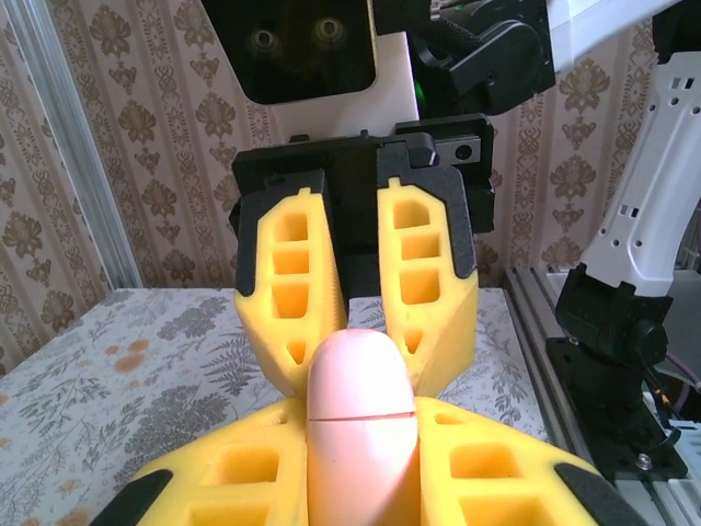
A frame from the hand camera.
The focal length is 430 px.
What's the 3D distance the surface at x=642, y=103 to the surface at x=145, y=288? Roughly is fine. Don't use digits.
Ninety-two centimetres
Which of the surface at x=642, y=103 and the surface at x=388, y=229 is at the greater distance from the camera?
The surface at x=642, y=103
Distance of the surface at x=314, y=427 from the lens? Roughly is fine. Don't use digits.
Seven centimetres
Camera distance of the surface at x=669, y=45? Roughly is fine. Don't use digits.
Thirty-three centimetres
How far is the surface at x=354, y=231 from where the picture was taken? Roughly is fine. Don't use digits.
Seventeen centimetres
Are the camera and the surface at x=145, y=288 less than 35 centimetres apart?
No
Tell me the distance between the camera and the surface at x=56, y=439. Roughly is fine. Don't use digits.
Forty-eight centimetres
